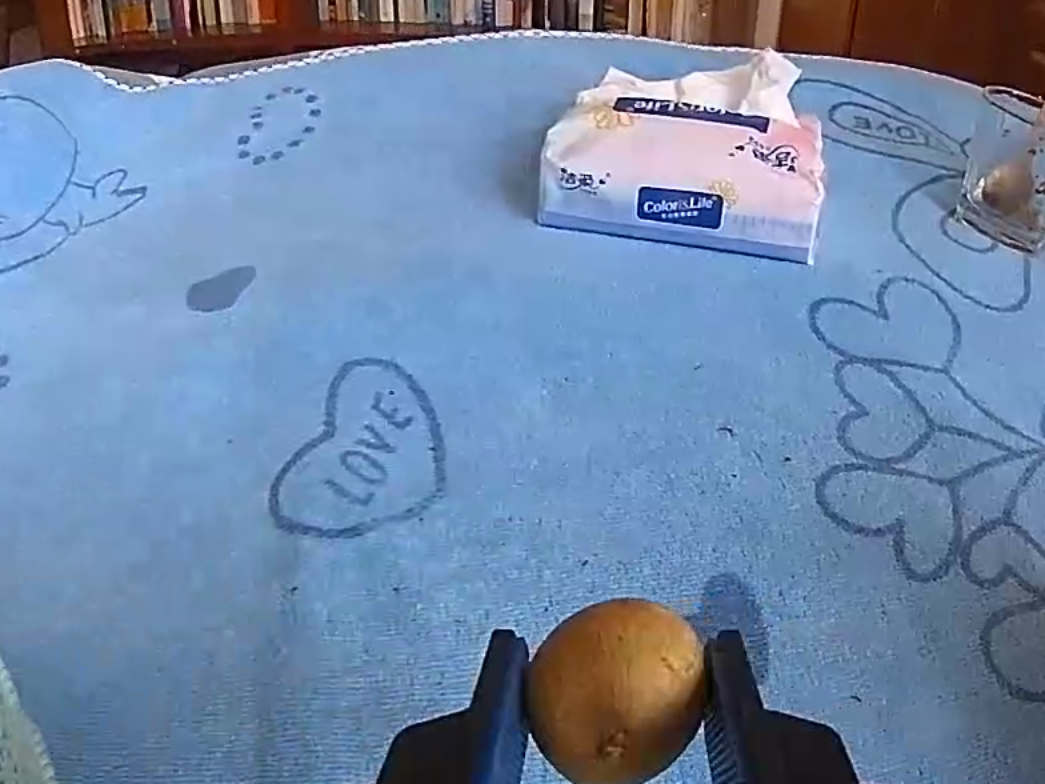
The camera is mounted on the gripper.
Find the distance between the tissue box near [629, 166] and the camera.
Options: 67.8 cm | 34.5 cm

34.5 cm

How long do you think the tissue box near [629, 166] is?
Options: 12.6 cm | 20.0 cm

12.6 cm

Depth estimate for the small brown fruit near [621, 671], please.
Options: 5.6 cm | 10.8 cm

10.8 cm

